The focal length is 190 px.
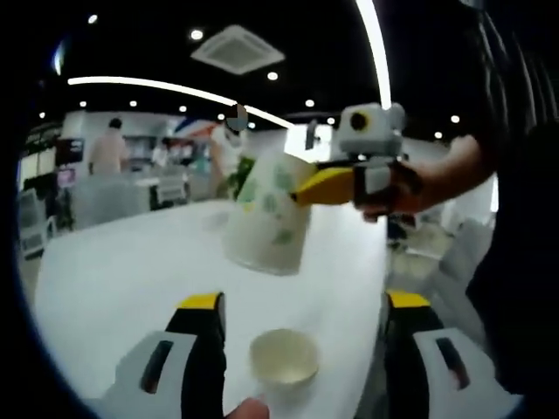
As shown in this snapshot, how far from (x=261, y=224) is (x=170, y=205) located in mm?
3014

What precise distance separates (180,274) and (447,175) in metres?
0.601

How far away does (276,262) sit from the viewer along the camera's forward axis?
130 mm

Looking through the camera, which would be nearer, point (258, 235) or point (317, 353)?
point (258, 235)

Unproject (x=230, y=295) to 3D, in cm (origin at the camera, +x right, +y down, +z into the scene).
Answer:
(-15.5, 18.2, 37.2)

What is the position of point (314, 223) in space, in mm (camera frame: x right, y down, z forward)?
(81, 44, 996)

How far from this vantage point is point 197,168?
3.721 m

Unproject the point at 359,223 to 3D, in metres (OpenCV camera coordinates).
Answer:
(0.366, 0.049, 1.087)

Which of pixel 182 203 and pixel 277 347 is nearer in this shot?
pixel 277 347

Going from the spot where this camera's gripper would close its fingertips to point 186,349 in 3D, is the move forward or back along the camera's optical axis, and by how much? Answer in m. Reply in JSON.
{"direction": "back", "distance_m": 0.074}

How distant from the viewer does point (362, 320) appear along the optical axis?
1.077ft

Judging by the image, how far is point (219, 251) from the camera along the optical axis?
1.850 ft

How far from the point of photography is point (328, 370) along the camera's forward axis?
0.696 ft

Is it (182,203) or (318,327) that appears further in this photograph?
(182,203)

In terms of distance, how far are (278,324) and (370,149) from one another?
1.088 feet

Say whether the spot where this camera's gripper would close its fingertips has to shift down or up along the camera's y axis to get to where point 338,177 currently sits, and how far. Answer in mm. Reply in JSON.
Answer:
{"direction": "up", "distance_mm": 78}

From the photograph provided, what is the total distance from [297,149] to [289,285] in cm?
594.4

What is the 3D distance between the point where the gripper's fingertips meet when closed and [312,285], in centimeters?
35.2

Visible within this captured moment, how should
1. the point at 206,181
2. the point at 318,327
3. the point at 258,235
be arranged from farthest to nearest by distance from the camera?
1. the point at 206,181
2. the point at 318,327
3. the point at 258,235

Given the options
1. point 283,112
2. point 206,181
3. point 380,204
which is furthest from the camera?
point 283,112

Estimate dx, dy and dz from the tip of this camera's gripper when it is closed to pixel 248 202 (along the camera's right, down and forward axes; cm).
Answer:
(-3.3, -5.9, 0.3)

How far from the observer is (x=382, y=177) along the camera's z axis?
0.518ft

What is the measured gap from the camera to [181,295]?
12.94 inches

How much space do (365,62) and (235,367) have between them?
3.506 meters

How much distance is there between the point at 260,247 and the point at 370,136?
17.6cm

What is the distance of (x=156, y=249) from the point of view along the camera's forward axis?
489mm

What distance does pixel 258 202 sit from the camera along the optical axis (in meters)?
0.124
